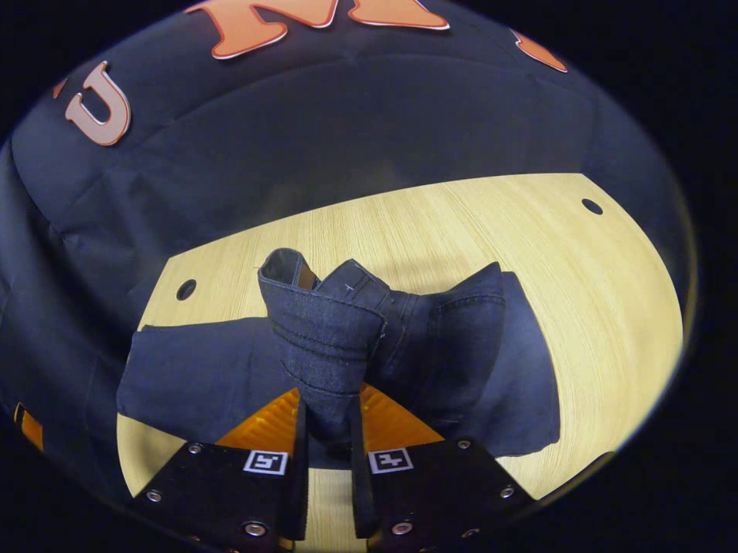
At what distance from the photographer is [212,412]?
0.203 meters

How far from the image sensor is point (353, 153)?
14.41 inches

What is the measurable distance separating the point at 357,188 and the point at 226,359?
388 millimetres

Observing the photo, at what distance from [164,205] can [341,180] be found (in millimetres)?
429

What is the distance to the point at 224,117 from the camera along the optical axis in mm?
261

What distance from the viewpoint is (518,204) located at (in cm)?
39.0

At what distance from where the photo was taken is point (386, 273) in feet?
1.090

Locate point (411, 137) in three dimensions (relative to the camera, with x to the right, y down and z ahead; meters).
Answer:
(0.082, -0.258, 0.342)

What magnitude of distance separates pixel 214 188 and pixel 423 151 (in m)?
0.406

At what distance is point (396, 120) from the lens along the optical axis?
1.027 feet

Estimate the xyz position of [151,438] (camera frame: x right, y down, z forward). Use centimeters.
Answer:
(-29.6, 27.1, 16.6)

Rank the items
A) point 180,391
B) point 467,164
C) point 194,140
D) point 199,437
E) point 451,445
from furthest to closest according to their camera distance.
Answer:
1. point 467,164
2. point 194,140
3. point 180,391
4. point 199,437
5. point 451,445

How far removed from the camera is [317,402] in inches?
4.20

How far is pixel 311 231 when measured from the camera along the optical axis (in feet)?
1.405

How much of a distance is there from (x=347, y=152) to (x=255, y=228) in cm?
27.3

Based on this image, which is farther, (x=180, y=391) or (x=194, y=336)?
(x=194, y=336)

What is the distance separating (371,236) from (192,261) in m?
0.418

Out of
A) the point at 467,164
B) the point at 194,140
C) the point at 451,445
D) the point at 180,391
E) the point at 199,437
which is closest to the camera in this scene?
the point at 451,445

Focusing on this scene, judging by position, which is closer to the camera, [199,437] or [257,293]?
[199,437]

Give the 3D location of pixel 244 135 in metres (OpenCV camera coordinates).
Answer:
(-0.190, -0.269, 0.302)

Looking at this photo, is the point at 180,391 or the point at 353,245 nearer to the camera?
the point at 180,391

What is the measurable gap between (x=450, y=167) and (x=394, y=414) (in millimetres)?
451

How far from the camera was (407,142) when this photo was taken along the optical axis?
1.155 feet
